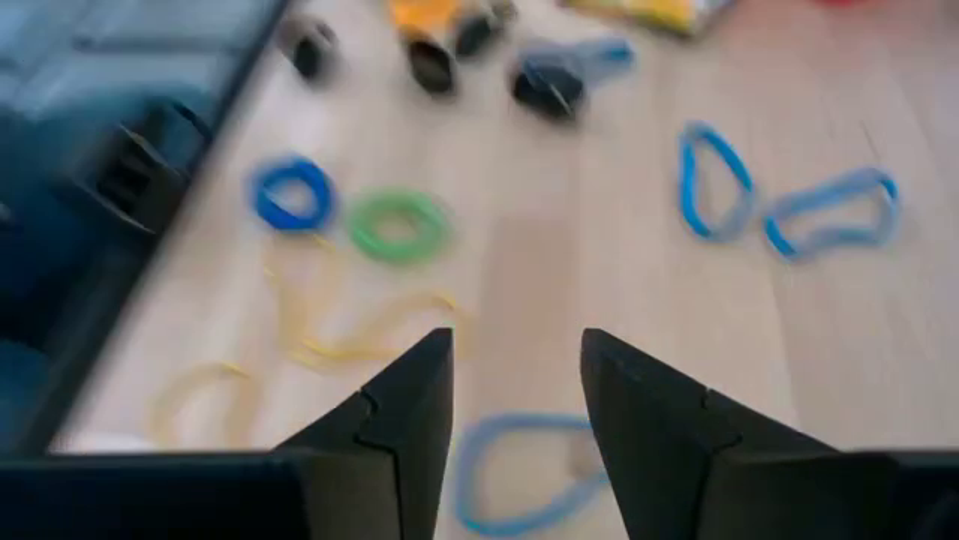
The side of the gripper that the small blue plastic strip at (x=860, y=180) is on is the right.
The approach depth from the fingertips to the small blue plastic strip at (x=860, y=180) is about 6 in.
